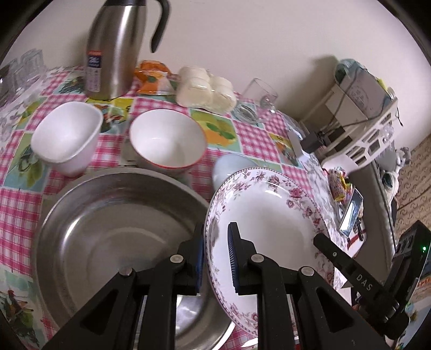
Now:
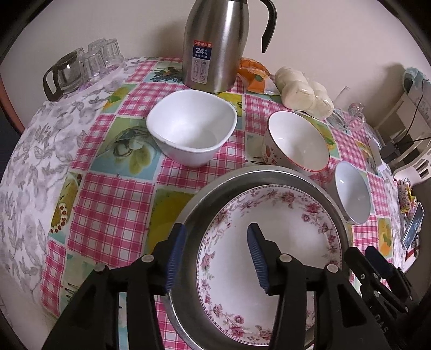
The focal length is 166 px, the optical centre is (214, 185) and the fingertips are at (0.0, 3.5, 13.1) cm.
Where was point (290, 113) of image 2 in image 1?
[165, 111]
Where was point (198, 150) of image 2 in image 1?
[59, 158]
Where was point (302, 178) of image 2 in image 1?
[151, 176]
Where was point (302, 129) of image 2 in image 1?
[180, 125]
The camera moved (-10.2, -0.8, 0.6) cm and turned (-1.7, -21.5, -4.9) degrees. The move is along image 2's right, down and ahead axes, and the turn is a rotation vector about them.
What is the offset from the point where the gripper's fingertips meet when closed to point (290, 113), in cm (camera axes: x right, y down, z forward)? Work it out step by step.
In image 1: (165, 111)
Lens distortion: too large to triangulate
Depth by eye ≈ 23.5 cm
Right of the camera ≈ 12.5 cm
Down from the camera ≈ -11.8 cm
From the fingertips = (right, down, depth) - fingertips = (12.5, -11.8, 23.5) - (0.0, 3.5, 13.1) = (12.5, -15.3, 10.4) cm
Between the fingers? no
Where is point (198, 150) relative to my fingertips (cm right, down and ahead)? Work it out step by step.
In image 1: (59, 158)
Lens distortion: too large to triangulate
Depth by eye ≈ 17.6 cm
Right of the camera = (x - centre x) * depth / focal length = (198 - 214) * 17.6 / 166 = -1.7 cm
Down from the camera = (y - centre y) * depth / focal length = (150 - 185) * 17.6 / 166 = -3.7 cm
From the fingertips = (right, down, depth) - fingertips = (-1.7, -3.7, 17.6) - (0.0, 3.5, 13.1) = (-1.7, -7.2, 4.5) cm
Between the fingers? no
